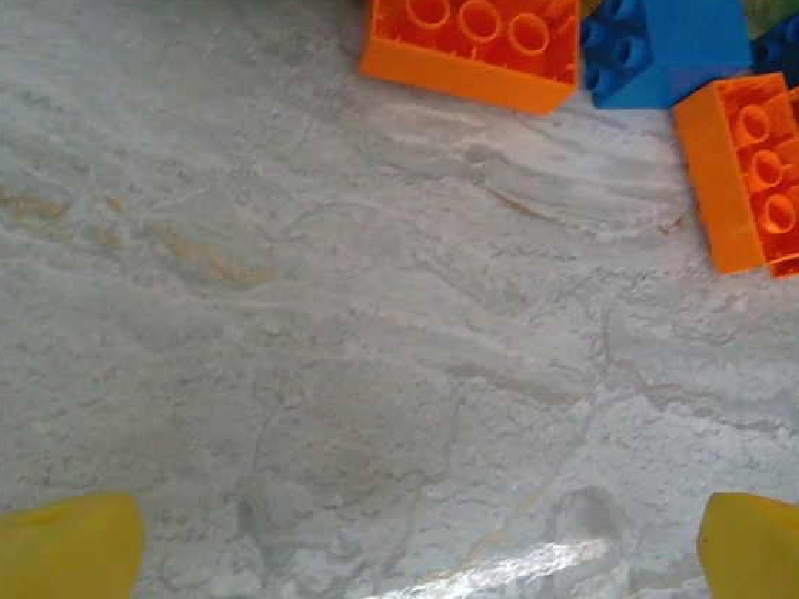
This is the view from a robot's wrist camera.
Seen from the camera, is the motion right or left when the hand shifts sideways from where the blue block at (666, 33) is to where the orange brick at (479, 35) is?
Left

If the orange brick at (479, 35) were pushed sideways until it fit snugly against the blue block at (666, 33), which way would it travel in the photo, right or left?
Right

